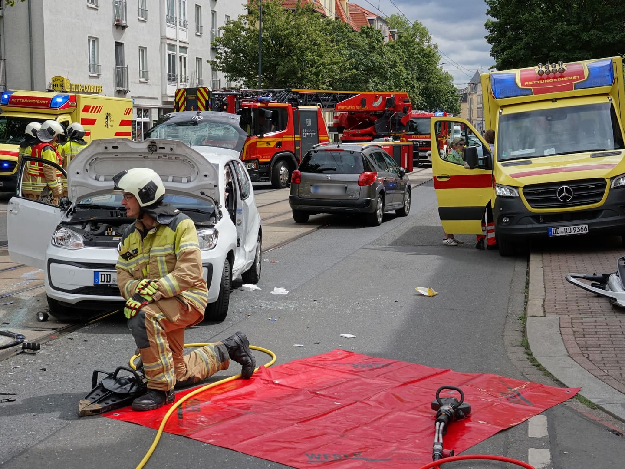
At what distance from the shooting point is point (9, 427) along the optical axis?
5161 mm

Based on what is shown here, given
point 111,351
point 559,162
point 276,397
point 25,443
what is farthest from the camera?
point 559,162

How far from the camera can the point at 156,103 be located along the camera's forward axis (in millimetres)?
46882

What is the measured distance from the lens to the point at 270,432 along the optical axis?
5150mm

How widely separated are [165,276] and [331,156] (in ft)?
39.1

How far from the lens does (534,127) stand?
531 inches

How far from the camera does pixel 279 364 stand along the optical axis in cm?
680

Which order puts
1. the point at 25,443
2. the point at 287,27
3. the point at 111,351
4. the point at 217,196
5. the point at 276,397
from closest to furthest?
the point at 25,443 < the point at 276,397 < the point at 111,351 < the point at 217,196 < the point at 287,27

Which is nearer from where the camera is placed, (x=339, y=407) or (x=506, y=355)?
(x=339, y=407)

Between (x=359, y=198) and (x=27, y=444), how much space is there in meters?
12.3

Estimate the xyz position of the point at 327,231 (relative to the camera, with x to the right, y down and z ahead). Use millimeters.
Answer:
(282, -55, 16441)

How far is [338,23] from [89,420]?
5815 cm

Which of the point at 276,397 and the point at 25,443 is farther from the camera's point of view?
the point at 276,397

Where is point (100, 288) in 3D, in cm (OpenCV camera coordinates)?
(-200, 51, 789)

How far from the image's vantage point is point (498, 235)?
42.1ft

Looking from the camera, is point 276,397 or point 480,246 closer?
point 276,397

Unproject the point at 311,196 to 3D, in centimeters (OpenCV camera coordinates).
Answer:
(-2, -76, 1702)

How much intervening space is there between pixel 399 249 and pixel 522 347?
256 inches

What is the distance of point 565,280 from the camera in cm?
1032

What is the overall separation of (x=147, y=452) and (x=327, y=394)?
1586 millimetres

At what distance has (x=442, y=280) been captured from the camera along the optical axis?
11065 mm

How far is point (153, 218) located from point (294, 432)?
1674 mm

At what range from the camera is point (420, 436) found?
5.13m
